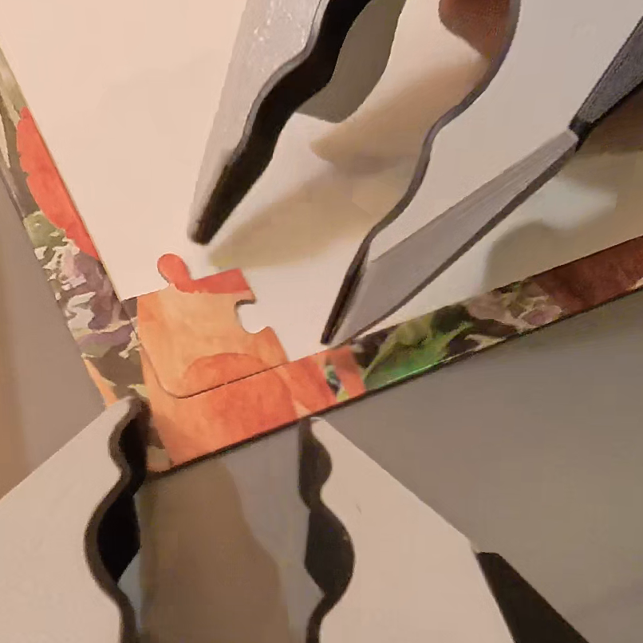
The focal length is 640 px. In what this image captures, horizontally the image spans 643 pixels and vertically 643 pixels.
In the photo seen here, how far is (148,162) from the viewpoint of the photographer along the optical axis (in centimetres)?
19.9

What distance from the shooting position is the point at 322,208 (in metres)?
0.205

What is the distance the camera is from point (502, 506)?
0.164 metres

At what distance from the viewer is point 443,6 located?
0.214 meters
